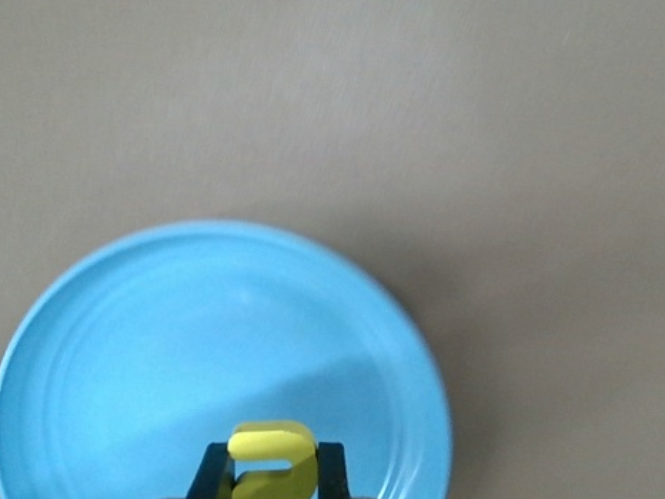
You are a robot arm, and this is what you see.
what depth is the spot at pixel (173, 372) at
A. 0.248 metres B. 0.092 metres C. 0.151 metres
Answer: A.
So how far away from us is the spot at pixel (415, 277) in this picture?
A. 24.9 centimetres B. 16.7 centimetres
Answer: A.
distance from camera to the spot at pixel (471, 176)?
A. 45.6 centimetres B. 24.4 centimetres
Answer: B.
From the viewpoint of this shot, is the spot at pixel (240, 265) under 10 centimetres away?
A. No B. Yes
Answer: A.
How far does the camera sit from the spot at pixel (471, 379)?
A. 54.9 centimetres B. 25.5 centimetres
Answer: B.
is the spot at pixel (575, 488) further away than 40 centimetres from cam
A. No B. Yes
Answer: A.
